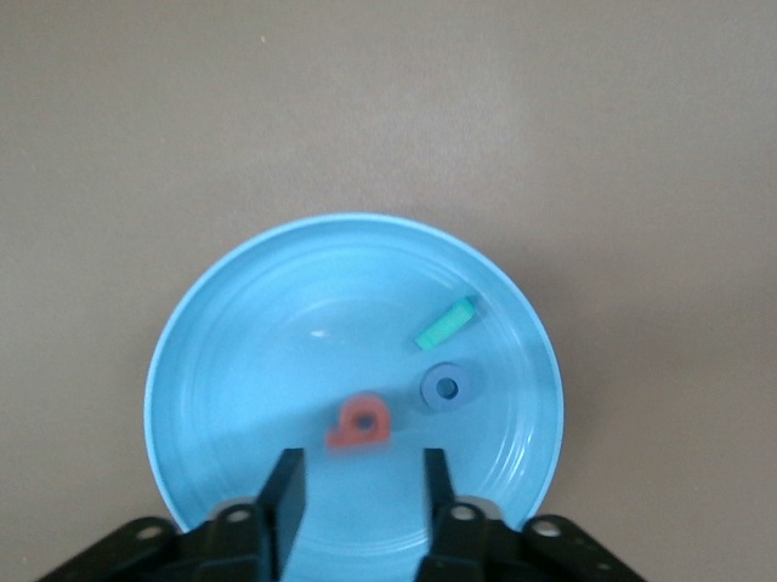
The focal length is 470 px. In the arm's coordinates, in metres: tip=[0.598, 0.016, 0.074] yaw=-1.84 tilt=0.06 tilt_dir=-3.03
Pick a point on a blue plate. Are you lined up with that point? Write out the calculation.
Blue plate: at (268, 353)
Spot straight below the gripper: (368, 398)
Error right in the image ≈ -0.049 m
Error up in the image ≈ 0.025 m
Image right, in the arm's axes = (cos(yaw), sin(yaw)) = (cos(-1.84), sin(-1.84)) = (-0.266, -0.964)
Image up, in the arm's axes = (-sin(yaw), cos(yaw)) = (0.964, -0.266)
Move = error right × image right + error up × image up = -0.049 × (-0.266, -0.964) + 0.025 × (0.964, -0.266) = (0.037, 0.041) m
Target = tip + move = (0.598, 0.016) + (0.037, 0.041) = (0.635, 0.057) m
Length of the move = √(0.037² + 0.041²) = 0.055 m
Lined up (within 0.02 m)? 0.055 ≥ 0.02, so no
